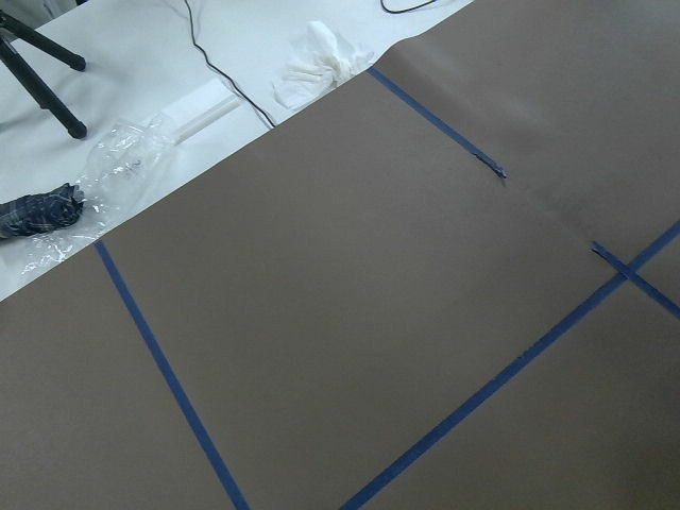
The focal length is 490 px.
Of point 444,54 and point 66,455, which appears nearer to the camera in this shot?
point 66,455

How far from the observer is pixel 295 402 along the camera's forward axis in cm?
45.0

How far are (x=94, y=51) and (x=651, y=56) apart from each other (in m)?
0.980

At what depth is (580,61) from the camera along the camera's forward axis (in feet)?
1.980

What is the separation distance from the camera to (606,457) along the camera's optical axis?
1.294 ft

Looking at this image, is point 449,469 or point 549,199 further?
point 549,199

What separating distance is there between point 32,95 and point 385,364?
0.805 metres

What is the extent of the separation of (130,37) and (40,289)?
2.207ft

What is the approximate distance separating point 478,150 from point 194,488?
1.465 feet

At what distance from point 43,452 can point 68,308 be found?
14.7cm

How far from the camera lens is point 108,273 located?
546mm

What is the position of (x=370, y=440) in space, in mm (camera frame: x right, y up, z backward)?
(26, -157, -425)

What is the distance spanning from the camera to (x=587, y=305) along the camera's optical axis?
0.456 meters

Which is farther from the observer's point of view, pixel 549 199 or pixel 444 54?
pixel 444 54

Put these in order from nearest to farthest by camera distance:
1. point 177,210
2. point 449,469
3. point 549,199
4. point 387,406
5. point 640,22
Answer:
point 449,469 → point 387,406 → point 549,199 → point 177,210 → point 640,22

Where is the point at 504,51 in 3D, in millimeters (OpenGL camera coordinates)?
(208, 263, -628)

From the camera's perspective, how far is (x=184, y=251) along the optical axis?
1.793ft

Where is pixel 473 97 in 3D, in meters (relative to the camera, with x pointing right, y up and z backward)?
(0.161, 0.195, -0.598)

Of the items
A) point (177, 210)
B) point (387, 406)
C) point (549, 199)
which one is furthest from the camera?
point (177, 210)

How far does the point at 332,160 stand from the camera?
0.580 meters

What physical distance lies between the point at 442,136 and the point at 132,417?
1.451ft

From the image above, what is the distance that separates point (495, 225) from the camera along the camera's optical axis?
509 millimetres

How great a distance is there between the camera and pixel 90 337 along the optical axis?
20.07 inches
